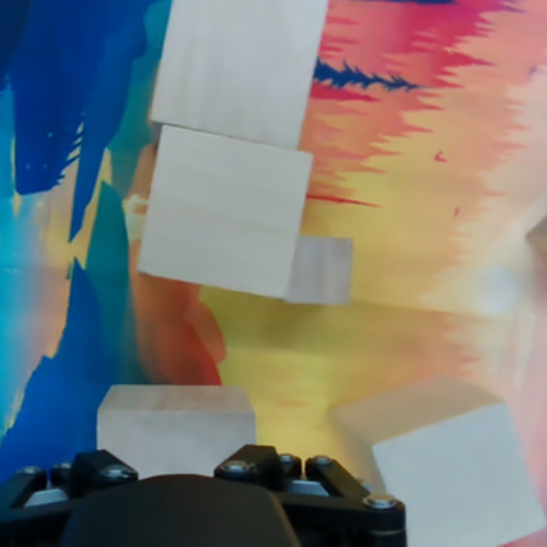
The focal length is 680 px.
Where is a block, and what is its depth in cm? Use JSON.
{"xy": [172, 427], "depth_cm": 24.2}
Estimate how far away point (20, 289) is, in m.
0.33
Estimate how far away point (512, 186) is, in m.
0.34
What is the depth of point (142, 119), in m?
0.32
